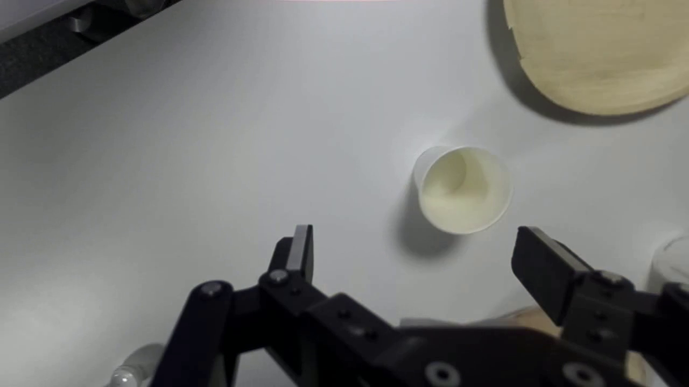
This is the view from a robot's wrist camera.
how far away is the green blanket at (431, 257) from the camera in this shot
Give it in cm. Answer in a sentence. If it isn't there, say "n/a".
n/a
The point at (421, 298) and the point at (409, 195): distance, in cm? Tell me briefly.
12.8 cm or so.
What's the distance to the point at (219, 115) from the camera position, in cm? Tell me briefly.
About 38.1 cm from the camera.
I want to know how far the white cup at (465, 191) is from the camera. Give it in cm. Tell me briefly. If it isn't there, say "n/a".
Around 37.8 cm.
